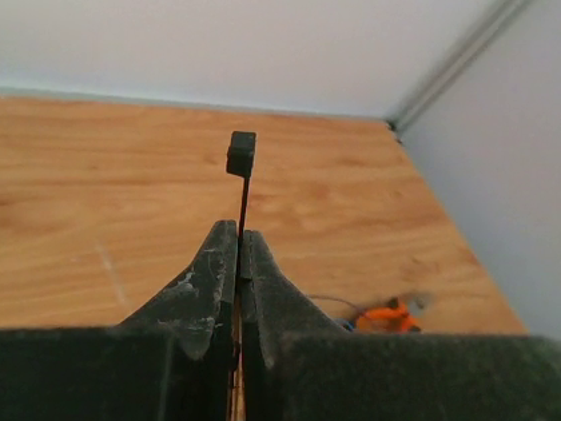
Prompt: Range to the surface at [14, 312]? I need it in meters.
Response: 0.401 meters or so.

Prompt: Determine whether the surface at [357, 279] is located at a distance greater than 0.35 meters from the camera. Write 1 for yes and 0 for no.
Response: 1

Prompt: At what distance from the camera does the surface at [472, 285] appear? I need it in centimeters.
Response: 75.8 centimeters or so.

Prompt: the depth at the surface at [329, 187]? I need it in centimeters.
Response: About 72.1 centimeters.

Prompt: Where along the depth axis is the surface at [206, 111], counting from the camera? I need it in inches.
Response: 26.6 inches, roughly.

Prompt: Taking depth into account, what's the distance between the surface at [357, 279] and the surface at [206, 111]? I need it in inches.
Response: It comes to 11.3 inches.

